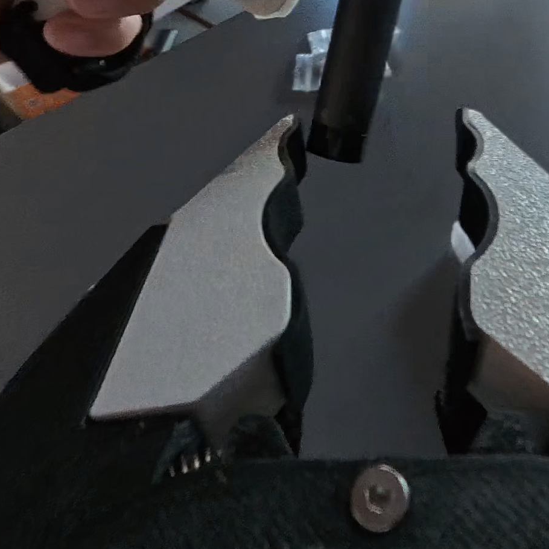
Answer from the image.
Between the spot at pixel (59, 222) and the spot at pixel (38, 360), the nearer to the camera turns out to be the spot at pixel (38, 360).
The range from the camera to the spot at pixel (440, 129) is 25.0 cm.
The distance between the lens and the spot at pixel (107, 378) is 7.8 cm.
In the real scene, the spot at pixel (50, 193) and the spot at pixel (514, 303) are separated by 26.0 cm, point to point.
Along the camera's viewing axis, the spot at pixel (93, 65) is 17.2 cm out.
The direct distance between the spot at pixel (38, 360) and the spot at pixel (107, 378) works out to 1.1 cm.
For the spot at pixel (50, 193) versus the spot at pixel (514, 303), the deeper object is the spot at pixel (50, 193).
